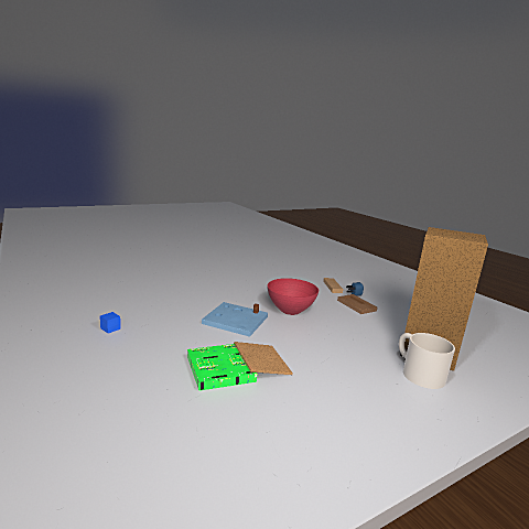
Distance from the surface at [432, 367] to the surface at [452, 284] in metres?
0.147 m.

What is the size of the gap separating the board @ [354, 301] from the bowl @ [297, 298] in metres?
0.100 m.

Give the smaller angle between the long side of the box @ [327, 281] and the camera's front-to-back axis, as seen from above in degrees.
9°.

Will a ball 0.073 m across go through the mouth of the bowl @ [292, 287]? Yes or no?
Yes.

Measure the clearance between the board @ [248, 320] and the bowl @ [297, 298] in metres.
0.027 m.

